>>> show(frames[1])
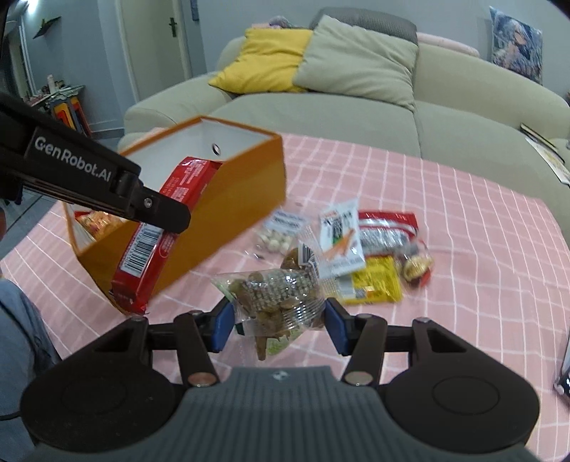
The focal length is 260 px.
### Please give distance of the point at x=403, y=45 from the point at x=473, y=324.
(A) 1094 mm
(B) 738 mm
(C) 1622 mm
A

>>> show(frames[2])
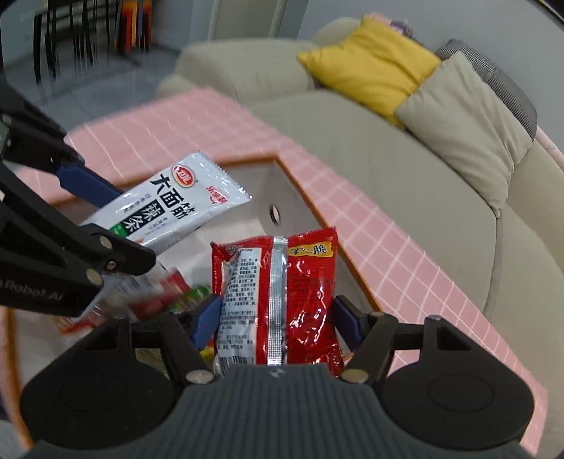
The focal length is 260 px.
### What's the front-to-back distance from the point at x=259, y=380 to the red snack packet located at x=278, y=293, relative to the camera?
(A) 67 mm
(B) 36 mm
A

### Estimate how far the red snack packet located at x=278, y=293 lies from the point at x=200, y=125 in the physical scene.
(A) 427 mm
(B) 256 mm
A

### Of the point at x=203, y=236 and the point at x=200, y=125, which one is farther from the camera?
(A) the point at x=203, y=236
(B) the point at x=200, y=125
B

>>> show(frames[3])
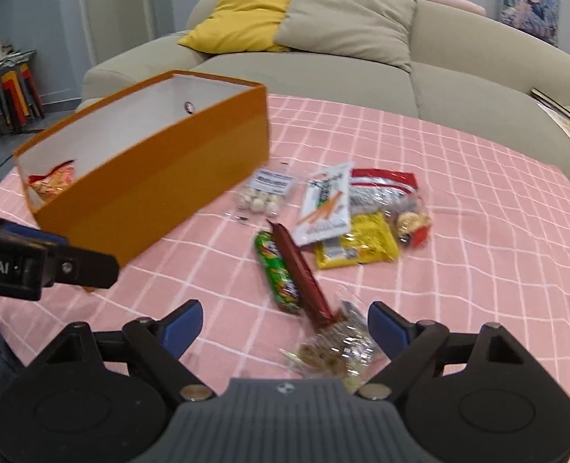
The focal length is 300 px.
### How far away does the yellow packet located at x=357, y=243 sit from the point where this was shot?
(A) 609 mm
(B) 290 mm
B

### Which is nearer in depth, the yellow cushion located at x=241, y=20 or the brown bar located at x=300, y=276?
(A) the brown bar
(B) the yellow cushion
A

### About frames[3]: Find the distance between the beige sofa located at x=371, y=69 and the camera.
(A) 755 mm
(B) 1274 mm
A

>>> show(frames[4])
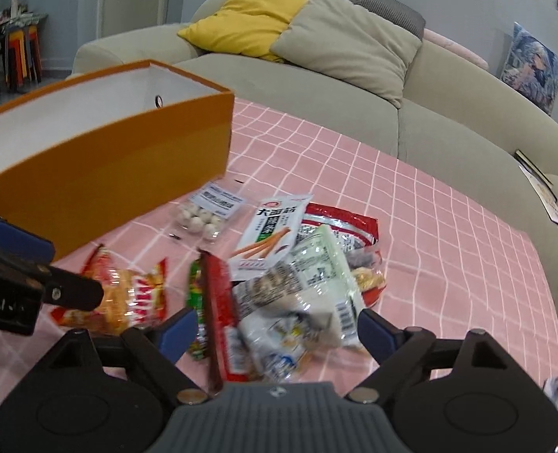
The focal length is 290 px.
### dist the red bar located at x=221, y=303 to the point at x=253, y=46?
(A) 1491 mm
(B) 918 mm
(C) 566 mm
B

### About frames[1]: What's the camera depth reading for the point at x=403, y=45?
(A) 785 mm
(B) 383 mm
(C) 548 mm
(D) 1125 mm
A

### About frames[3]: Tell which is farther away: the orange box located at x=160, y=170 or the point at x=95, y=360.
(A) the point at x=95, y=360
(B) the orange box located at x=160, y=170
B

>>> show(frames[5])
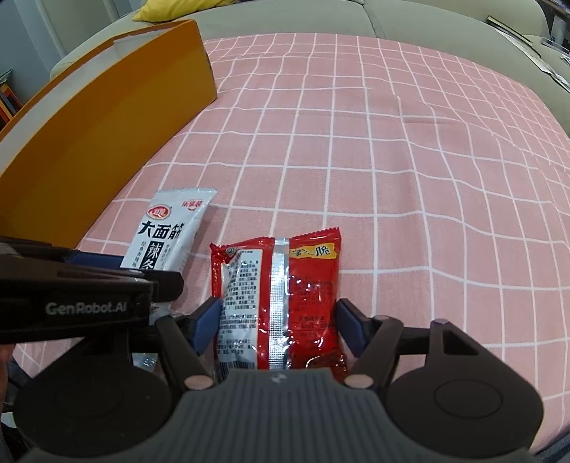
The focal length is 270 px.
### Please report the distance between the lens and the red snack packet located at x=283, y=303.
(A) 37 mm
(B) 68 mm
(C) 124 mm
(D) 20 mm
C

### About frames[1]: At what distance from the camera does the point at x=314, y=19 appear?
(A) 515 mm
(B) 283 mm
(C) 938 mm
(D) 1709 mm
C

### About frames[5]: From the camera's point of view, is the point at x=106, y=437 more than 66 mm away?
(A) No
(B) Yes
A

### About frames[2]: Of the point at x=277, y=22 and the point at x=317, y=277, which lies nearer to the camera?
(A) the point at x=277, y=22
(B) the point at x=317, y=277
B

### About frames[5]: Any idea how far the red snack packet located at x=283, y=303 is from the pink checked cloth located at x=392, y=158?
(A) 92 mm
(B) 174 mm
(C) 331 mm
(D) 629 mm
B

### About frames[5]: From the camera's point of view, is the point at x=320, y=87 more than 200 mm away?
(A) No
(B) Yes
B

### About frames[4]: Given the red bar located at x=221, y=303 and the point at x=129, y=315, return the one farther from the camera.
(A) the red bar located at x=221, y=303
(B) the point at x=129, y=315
A

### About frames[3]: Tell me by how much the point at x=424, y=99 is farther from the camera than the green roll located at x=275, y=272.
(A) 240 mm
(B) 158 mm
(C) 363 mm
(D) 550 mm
C

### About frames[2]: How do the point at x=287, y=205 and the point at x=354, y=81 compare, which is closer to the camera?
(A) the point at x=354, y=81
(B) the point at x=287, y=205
B

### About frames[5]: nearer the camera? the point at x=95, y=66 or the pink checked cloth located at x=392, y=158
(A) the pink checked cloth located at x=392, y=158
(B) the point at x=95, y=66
A

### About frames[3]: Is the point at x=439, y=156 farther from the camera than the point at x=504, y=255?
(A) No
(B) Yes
B

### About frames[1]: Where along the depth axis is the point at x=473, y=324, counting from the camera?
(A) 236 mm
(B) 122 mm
A

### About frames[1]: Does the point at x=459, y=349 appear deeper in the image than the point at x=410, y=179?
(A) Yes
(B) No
B

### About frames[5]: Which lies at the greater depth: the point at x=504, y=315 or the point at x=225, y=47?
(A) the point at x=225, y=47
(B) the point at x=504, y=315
A

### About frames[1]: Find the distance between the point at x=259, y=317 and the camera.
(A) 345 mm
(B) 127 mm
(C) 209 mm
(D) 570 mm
B

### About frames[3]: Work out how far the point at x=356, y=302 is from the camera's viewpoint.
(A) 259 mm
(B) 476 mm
A

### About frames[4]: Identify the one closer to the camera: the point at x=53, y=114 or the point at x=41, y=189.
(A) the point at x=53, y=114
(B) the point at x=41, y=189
B

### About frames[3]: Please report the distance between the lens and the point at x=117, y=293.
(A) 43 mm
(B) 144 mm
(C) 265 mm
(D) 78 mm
C

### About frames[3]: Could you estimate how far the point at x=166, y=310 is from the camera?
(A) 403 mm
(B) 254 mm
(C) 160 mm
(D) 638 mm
B

